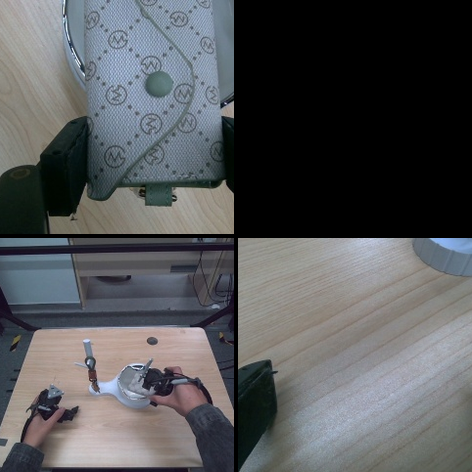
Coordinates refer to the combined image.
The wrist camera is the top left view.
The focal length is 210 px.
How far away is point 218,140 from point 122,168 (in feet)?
0.133

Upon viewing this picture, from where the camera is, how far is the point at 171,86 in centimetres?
8.3

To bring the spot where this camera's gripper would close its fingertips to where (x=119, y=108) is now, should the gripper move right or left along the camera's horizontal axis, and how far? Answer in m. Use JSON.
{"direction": "left", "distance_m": 0.018}

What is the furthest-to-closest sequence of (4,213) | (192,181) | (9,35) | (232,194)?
(232,194), (9,35), (192,181), (4,213)

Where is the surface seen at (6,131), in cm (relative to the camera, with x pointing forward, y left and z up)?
(19.1, 9.4, -1.2)

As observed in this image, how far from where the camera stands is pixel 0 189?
2.43 inches

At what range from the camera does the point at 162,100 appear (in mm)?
84

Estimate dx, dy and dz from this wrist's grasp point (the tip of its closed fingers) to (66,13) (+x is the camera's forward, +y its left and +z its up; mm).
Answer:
(19, 50, 68)

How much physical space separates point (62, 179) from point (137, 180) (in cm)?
2.9

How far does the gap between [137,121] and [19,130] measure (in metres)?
0.144

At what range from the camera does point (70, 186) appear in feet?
0.233

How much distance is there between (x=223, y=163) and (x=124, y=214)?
0.521ft

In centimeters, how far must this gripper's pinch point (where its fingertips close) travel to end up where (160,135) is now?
2.8

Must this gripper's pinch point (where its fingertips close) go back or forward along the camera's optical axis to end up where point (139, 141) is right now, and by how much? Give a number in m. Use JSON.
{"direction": "back", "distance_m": 0.028}

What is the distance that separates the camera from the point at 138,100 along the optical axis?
3.33 inches

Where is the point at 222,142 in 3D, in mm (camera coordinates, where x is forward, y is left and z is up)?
(84, -44, -11)

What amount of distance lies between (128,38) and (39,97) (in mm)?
131

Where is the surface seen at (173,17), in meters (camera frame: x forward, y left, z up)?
(0.087, -0.024, 0.042)

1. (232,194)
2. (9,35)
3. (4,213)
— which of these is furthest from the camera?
(232,194)

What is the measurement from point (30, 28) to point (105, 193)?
16.8 cm

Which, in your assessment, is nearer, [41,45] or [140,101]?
[140,101]

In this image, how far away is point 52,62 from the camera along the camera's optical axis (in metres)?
0.196

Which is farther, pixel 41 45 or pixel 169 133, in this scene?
pixel 41 45

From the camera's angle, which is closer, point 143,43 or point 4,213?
point 4,213

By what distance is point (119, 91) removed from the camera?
86 mm

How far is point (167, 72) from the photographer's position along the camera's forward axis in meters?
0.085

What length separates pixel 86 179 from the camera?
87mm
